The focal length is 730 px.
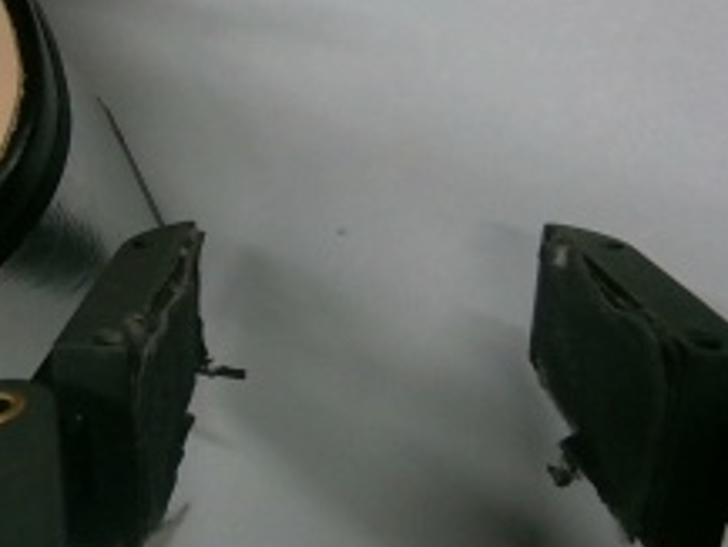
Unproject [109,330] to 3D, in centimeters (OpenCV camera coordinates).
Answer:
(-2.5, 0.6, 6.9)

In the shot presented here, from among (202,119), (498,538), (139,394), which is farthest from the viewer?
(202,119)

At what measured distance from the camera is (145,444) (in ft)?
0.231

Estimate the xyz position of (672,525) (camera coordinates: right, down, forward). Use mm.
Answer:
(30, 24, 75)

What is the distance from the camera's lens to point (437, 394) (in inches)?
4.78

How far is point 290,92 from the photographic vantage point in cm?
14.3

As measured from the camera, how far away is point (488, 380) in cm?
12.2

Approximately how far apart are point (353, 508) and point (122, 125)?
3.35 inches

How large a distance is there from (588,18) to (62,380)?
12.5 cm

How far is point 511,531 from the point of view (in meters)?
0.114

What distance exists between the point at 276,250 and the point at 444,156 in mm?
36

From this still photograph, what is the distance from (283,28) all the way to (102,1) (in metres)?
0.042

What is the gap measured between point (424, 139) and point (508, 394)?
0.162 feet

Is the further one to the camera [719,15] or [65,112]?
[719,15]

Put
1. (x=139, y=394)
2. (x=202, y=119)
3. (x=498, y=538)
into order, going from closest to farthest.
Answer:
(x=139, y=394), (x=498, y=538), (x=202, y=119)

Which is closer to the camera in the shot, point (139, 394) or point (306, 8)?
point (139, 394)

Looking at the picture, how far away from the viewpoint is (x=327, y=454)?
11.8 cm

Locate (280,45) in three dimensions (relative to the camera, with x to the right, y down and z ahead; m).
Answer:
(-0.017, -0.047, 0.147)

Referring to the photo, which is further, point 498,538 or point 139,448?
point 498,538

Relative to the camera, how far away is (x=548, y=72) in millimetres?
143

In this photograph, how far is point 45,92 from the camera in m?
0.083

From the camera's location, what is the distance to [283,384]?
122 millimetres

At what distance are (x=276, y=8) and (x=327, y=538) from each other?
10.4 centimetres
